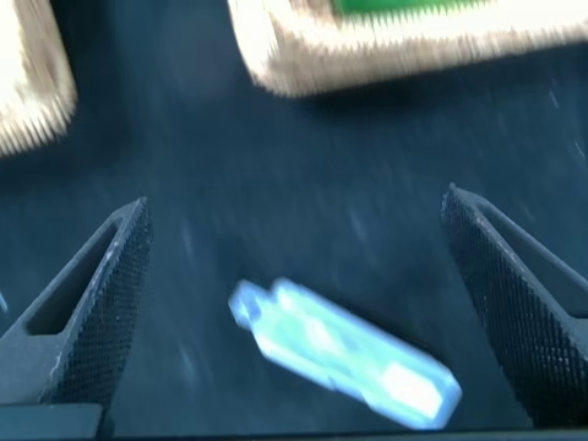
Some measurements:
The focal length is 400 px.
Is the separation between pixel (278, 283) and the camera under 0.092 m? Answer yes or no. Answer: No
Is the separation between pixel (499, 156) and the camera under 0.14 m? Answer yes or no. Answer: No
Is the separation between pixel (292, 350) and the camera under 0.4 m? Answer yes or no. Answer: Yes
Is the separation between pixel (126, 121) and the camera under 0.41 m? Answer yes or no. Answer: Yes
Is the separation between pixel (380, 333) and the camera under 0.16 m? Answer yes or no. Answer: No
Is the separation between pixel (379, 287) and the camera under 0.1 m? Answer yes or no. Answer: No
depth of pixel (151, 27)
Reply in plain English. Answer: Along the camera's viewing axis, pixel (151, 27) is 0.187 m out.
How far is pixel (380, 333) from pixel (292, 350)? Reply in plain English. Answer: Measured point to point, pixel (380, 333) and pixel (292, 350) are 0.054 m apart.
